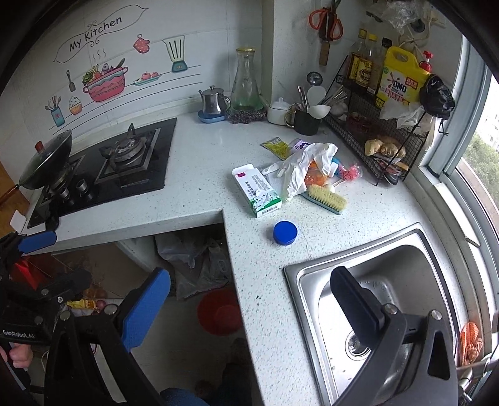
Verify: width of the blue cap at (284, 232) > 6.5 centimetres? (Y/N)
N
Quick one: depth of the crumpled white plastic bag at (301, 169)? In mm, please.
The camera is 387 millimetres from the crumpled white plastic bag at (301, 169).
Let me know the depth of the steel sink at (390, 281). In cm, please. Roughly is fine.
Approximately 43 centimetres.
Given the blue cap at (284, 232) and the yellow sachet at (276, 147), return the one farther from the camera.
Farther: the yellow sachet
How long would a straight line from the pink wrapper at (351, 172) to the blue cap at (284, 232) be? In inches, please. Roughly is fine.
Somewhere around 9 inches.
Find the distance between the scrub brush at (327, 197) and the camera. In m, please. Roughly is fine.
I'd estimate 0.38 metres.
